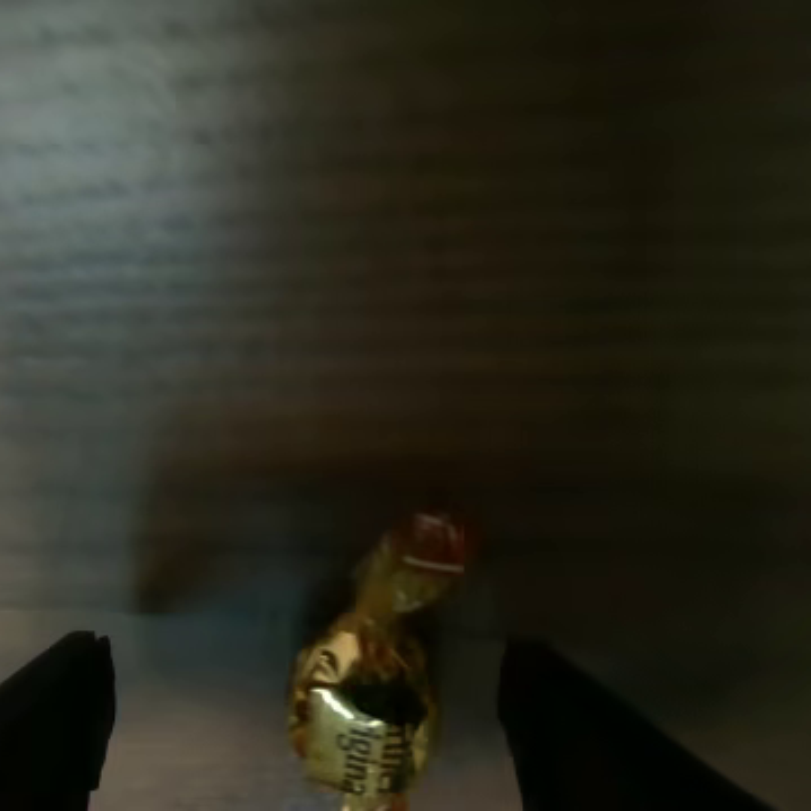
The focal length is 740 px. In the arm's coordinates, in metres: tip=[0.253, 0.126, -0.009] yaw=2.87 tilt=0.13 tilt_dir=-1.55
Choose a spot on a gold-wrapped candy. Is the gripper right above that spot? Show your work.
Gold-wrapped candy: pixel (361, 697)
Where the gripper would land: (318, 638)
Gap right in the image ≈ 0.006 m
Gap up in the image ≈ -0.003 m
Image right, in the arm's axes = (cos(yaw), sin(yaw)) = (cos(2.87), sin(2.87)) = (-0.963, 0.268)
Image up, in the arm's axes = (-sin(yaw), cos(yaw)) = (-0.268, -0.963)
Move = gap right * image right + gap up * image up = 0.006 * (-0.963, 0.268) + (-0.003) * (-0.268, -0.963) = (-0.005, 0.004) m
Target = tip + move = (0.253, 0.126) + (-0.005, 0.004) = (0.248, 0.130) m
Length of the move = sqrt((-0.005)^2 + 0.004^2) = 0.006 m
Lined up (within 0.02 m)? 0.006 < 0.02, so yes
